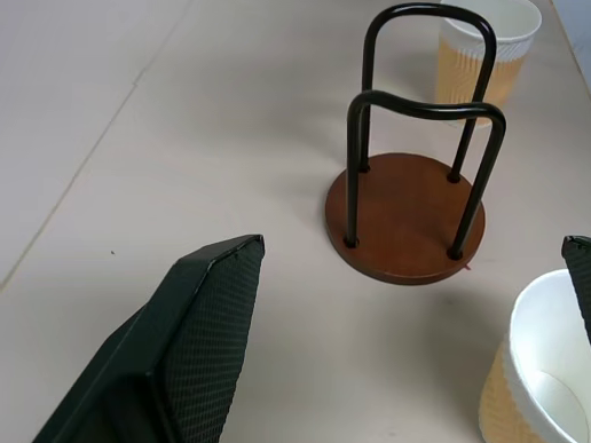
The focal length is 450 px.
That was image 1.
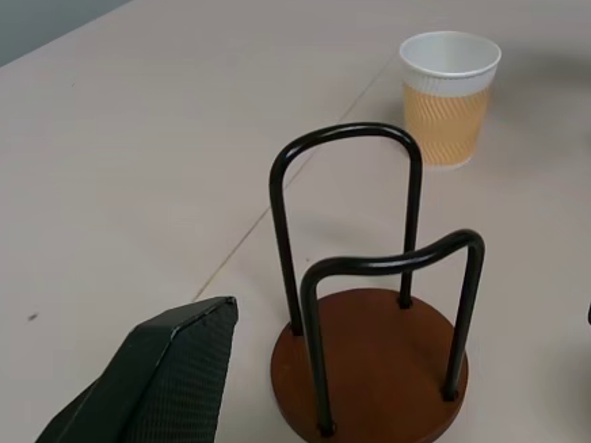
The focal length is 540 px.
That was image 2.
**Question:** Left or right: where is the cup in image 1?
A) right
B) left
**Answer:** A) right

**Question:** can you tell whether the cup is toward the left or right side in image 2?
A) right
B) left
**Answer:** A) right

